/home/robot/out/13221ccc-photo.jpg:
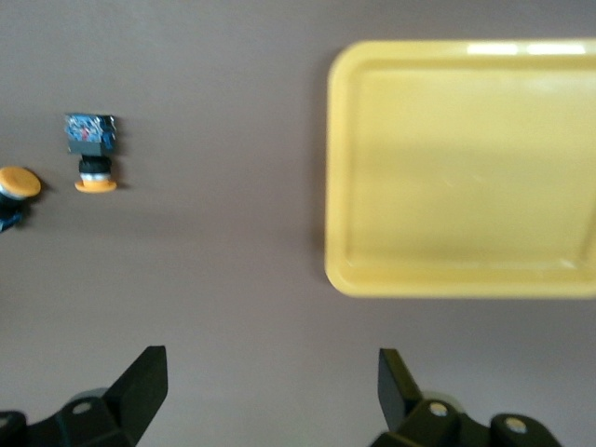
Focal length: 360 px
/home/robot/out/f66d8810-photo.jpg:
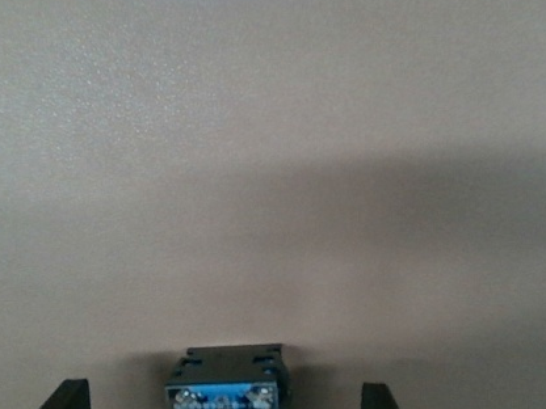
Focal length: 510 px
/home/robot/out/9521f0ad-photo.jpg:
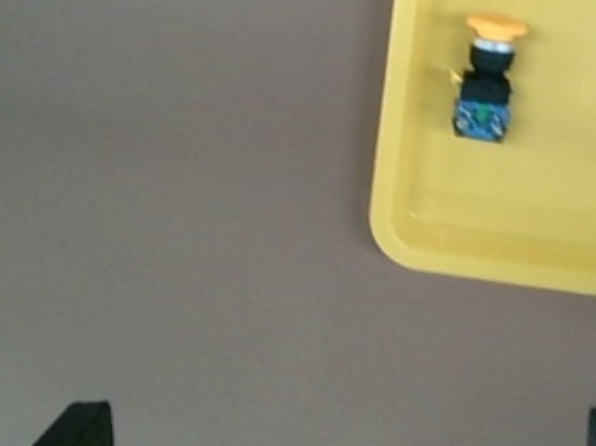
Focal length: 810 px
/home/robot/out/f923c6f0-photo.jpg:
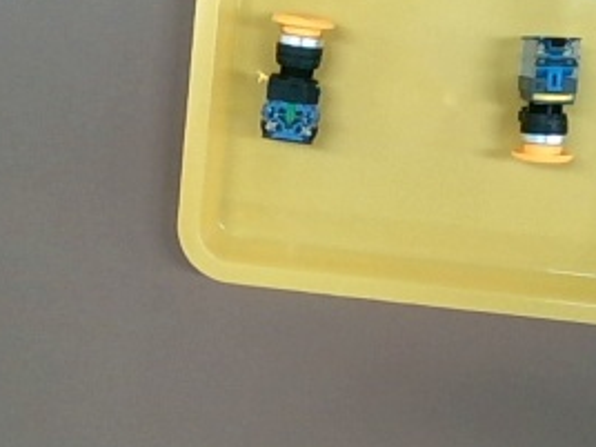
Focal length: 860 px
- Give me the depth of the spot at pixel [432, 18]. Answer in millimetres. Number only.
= 550
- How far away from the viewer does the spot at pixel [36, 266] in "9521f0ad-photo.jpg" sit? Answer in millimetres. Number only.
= 636
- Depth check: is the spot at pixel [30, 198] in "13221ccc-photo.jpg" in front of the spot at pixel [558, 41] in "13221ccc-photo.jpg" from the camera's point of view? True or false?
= False
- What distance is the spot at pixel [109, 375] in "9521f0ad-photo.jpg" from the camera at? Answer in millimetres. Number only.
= 657
